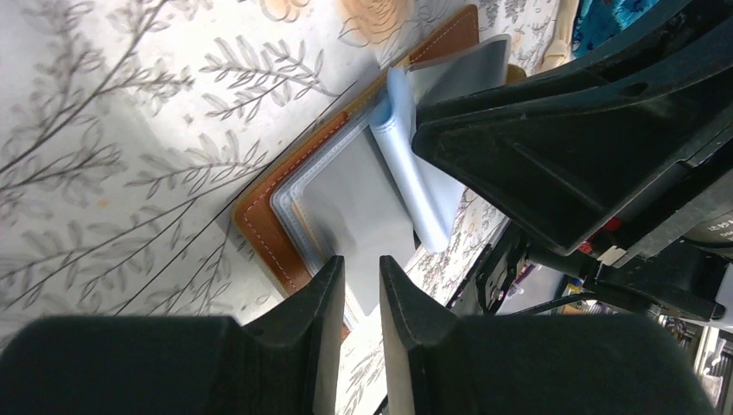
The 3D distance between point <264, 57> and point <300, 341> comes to nine centimetres.
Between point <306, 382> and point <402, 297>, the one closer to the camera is point <306, 382>.
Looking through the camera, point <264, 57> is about eleven centimetres away.
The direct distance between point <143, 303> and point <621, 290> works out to thirty-three centimetres.
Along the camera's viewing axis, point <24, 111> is eight centimetres out.
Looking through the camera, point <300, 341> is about six centimetres away.
